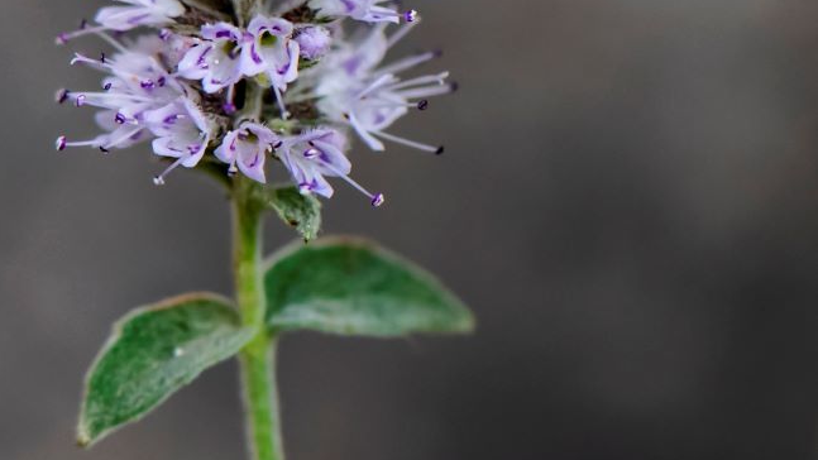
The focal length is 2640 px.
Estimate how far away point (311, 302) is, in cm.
19.8
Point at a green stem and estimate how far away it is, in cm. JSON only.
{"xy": [272, 459], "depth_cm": 19.6}
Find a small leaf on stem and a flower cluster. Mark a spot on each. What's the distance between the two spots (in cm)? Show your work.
Small leaf on stem: pixel (358, 292), depth: about 20.0 cm
Flower cluster: pixel (249, 19), depth: about 18.5 cm
Gap in the image plane: about 2.1 cm
Depth gap = 20.0 - 18.5 = 1.5 cm
Distance = sqrt(gap in the image plane^2 + depth gap^2) = sqrt(2.1^2 + 1.5^2) = 2.6 cm
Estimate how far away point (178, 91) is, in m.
0.188
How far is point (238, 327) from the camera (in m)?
0.192
